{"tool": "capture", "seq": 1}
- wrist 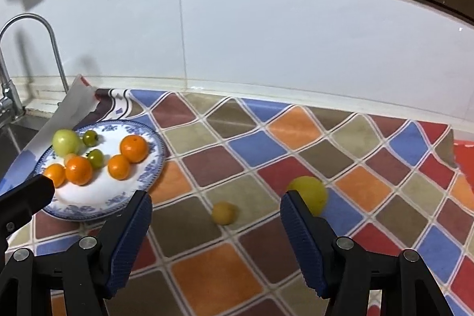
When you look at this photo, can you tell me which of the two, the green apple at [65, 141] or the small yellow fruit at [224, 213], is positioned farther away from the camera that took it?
The green apple, by depth.
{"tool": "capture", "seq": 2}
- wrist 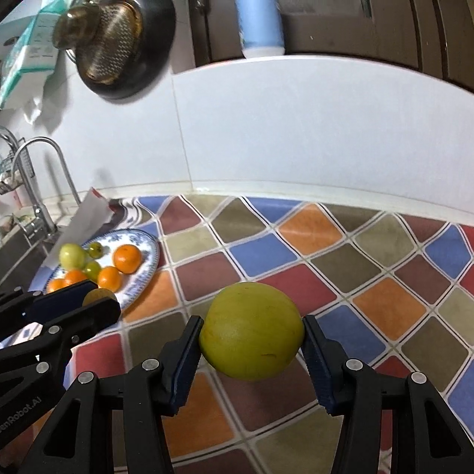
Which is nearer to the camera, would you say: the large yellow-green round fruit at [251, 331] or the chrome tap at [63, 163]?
I'd say the large yellow-green round fruit.
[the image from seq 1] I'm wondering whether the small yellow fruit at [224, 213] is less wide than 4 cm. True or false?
true
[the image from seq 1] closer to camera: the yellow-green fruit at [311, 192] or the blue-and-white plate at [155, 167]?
The yellow-green fruit is nearer the lens.
